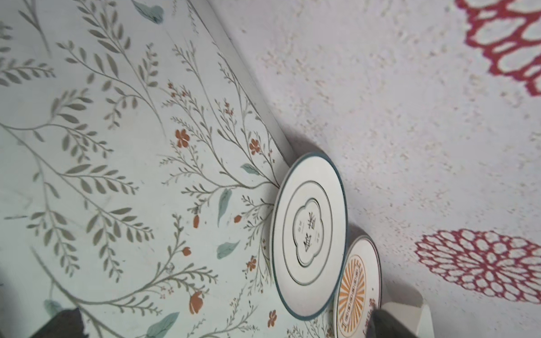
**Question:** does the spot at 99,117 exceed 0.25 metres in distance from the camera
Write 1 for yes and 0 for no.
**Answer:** 0

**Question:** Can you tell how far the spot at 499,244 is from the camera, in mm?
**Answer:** 419 millimetres or so.

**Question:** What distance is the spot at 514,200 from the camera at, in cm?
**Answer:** It's about 35.5 centimetres away.

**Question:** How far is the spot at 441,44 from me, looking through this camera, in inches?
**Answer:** Somewhere near 10.0 inches.

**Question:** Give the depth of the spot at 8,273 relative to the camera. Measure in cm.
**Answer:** 14.3 centimetres from the camera.

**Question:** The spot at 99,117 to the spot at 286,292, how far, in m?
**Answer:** Somewhere around 0.257 metres.

